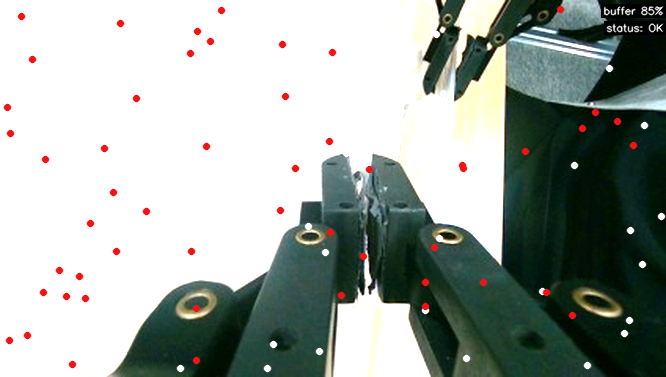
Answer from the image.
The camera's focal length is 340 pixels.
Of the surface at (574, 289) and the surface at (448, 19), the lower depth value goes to the surface at (574, 289).
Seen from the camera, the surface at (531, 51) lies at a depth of 44.3 in.
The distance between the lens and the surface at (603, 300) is 2.4 in.
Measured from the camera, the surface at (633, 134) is 11.0 in away.
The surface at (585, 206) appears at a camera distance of 11.0 in.
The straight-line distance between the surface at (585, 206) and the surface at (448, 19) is 7.8 in.
